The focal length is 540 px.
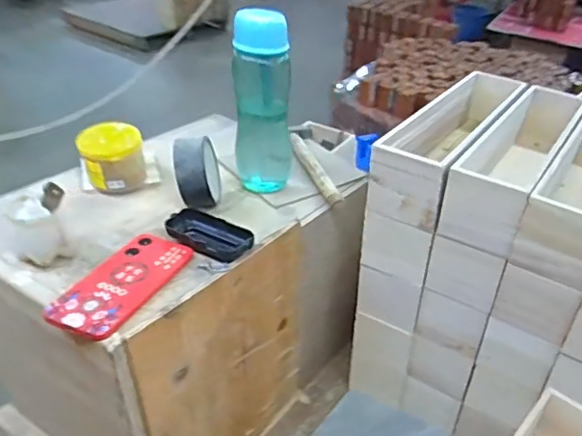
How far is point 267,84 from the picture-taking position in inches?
29.77

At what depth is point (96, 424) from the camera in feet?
2.30

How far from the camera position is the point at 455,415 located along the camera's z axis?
31.78 inches

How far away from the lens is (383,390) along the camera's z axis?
872 mm

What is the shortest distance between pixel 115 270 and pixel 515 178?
592 mm

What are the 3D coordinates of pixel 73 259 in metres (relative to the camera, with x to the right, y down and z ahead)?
(-0.248, 0.052, 0.675)

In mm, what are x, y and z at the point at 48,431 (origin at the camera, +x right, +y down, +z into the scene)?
(-359, 323, 844)

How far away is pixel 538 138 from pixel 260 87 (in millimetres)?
477

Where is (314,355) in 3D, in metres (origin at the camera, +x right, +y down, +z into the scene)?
(0.043, 0.245, 0.945)

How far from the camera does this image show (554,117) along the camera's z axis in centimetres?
85.3

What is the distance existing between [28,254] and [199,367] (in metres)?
0.23

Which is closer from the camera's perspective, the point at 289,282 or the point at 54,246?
the point at 54,246

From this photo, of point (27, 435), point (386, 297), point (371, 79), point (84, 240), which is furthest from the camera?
point (371, 79)

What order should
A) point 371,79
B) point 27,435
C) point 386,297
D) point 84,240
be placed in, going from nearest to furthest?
point 84,240 < point 386,297 < point 27,435 < point 371,79

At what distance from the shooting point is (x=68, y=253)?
679 millimetres

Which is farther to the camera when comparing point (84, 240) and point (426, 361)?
point (426, 361)

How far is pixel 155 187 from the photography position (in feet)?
2.63

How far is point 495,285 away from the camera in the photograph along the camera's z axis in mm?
660

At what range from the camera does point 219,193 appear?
0.79m

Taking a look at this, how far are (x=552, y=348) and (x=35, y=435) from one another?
78.9 cm

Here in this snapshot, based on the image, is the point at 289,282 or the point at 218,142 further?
the point at 218,142

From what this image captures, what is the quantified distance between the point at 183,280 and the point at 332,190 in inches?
9.90

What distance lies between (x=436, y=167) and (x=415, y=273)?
16.7 centimetres
